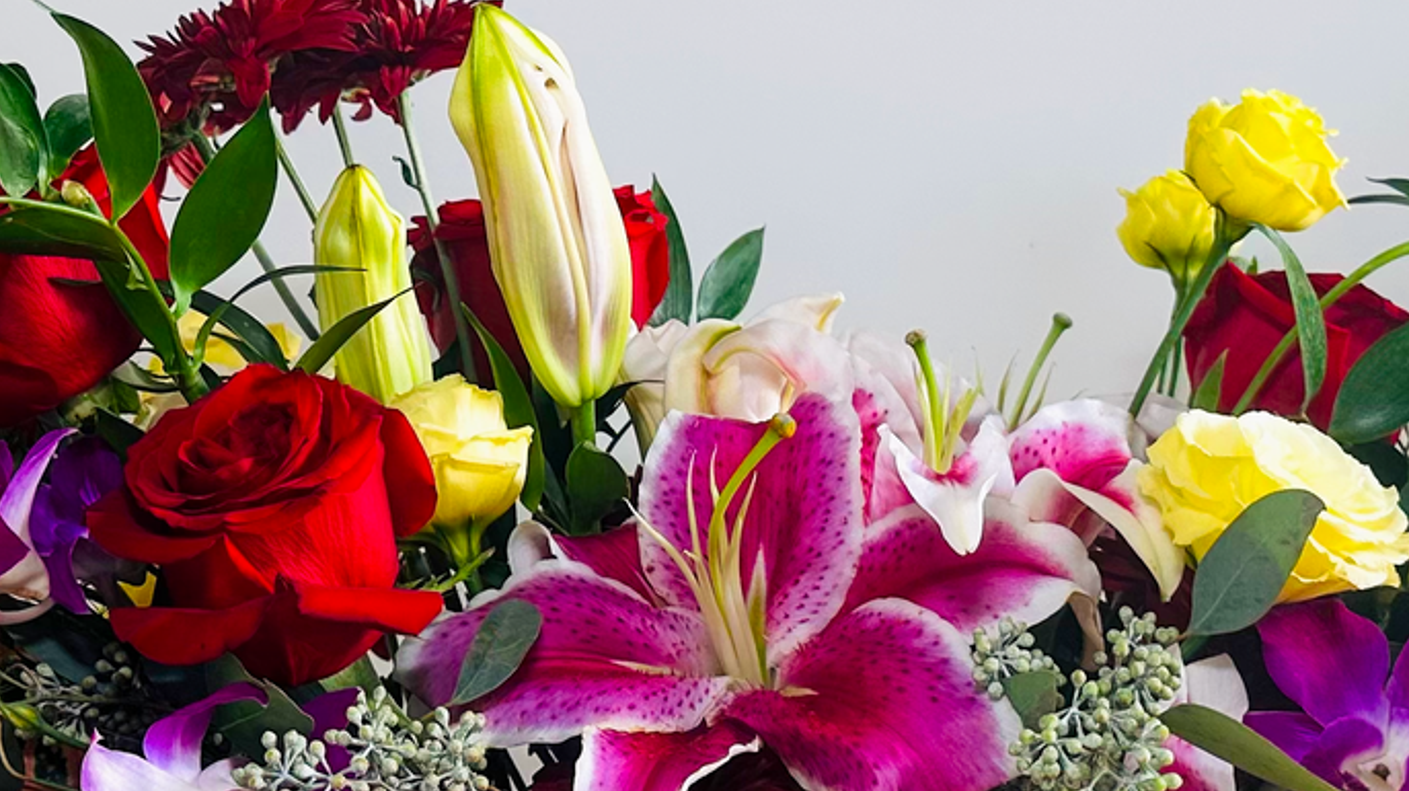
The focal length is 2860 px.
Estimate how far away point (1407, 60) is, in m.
0.946
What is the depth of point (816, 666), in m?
0.631
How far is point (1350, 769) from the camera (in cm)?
61.9
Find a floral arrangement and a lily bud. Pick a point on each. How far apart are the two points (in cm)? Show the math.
Floral arrangement: at (705, 763), depth: about 62.2 cm
Lily bud: at (545, 212), depth: about 65.1 cm
Offset across the image: about 12.6 cm
Depth offset = 65.1 - 62.2 = 2.9 cm
Total distance = sqrt(offset across the image^2 + depth offset^2) = sqrt(12.6^2 + 2.9^2) = 12.9 cm
